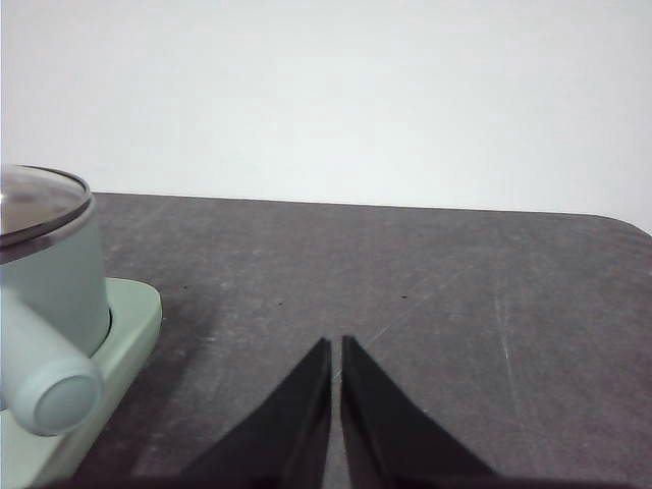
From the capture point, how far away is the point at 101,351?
286 millimetres

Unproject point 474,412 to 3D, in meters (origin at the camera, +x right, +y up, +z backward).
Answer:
(0.100, -0.121, -0.330)

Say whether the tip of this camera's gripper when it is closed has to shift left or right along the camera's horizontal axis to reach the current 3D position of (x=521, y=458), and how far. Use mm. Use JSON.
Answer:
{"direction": "right", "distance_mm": 118}

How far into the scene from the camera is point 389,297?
47.3 centimetres

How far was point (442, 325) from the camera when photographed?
0.43 meters

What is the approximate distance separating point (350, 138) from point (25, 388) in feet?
1.93

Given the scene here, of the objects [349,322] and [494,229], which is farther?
[494,229]

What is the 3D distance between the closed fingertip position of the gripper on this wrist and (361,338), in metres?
0.29

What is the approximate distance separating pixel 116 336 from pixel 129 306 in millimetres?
36

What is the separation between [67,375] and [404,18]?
24.00 inches

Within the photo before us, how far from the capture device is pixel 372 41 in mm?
641

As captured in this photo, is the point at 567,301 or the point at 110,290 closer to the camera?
the point at 110,290

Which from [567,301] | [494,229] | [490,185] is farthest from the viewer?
[490,185]

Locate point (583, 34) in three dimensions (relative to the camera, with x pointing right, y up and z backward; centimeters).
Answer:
(33.9, 28.4, -62.7)

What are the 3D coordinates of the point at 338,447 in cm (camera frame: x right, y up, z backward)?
(0.3, -13.2, -29.6)

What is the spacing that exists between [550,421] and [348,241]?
332 mm

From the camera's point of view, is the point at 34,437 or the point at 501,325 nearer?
the point at 34,437

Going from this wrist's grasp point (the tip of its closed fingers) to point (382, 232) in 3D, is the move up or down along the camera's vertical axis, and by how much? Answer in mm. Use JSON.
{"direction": "up", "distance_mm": 44}

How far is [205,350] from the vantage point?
0.38 m

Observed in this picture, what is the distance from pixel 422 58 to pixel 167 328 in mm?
494

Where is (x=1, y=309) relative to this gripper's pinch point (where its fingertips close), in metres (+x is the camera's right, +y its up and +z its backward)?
(-0.153, -0.001, -0.087)

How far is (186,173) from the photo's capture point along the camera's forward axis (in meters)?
0.73

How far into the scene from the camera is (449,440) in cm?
7.5

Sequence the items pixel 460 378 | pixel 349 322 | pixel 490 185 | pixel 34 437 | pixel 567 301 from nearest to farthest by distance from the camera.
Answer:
pixel 34 437
pixel 460 378
pixel 349 322
pixel 567 301
pixel 490 185

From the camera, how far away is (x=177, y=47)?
0.65m

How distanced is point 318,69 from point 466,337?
0.44 meters

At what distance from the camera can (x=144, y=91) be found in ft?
2.23
